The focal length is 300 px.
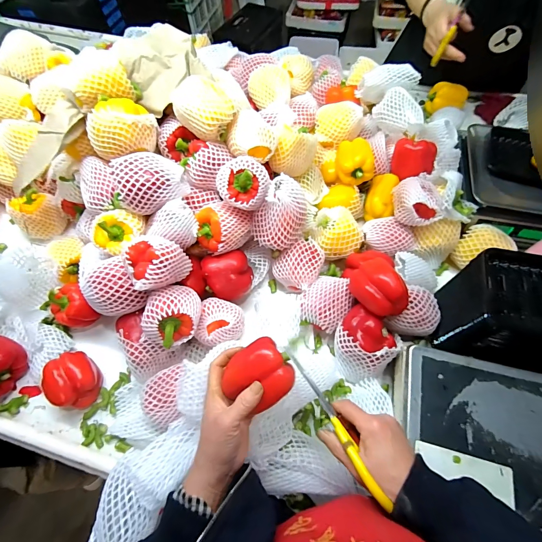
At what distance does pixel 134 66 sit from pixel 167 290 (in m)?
0.444

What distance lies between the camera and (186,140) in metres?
0.588

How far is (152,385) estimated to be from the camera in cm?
48.5

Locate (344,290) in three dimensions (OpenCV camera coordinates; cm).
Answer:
(13.6, 3.6, 55.4)

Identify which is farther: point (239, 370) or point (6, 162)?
point (6, 162)

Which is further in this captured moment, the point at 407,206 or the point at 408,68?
the point at 408,68

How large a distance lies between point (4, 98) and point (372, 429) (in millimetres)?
900

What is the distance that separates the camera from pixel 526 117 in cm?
76.5

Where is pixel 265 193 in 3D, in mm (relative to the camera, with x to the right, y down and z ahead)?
(-10, -137, 524)

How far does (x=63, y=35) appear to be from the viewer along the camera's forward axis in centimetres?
105.5

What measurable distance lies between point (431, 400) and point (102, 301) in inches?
21.16

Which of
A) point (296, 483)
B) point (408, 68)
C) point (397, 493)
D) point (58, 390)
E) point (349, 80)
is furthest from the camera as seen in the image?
point (349, 80)

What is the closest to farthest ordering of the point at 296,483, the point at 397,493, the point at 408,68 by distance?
1. the point at 397,493
2. the point at 296,483
3. the point at 408,68

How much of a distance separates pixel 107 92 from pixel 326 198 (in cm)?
45.9

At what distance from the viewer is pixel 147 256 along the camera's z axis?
46.5 centimetres

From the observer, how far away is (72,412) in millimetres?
534

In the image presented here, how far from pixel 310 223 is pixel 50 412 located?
1.992 feet

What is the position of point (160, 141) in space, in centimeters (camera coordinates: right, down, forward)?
(-21.6, -25.2, 58.1)

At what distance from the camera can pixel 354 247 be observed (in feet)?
1.982

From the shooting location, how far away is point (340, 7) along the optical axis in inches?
82.51

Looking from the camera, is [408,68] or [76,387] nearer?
[76,387]

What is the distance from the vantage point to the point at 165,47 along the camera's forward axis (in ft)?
1.918

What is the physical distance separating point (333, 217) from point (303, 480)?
1.472ft
